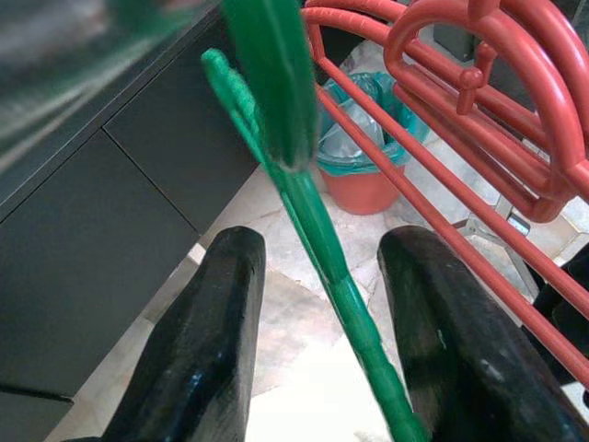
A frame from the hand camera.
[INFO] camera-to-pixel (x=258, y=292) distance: 3.3 inches.
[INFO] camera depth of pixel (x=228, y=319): 2.4 inches.
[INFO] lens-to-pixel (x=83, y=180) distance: 20.5 inches.
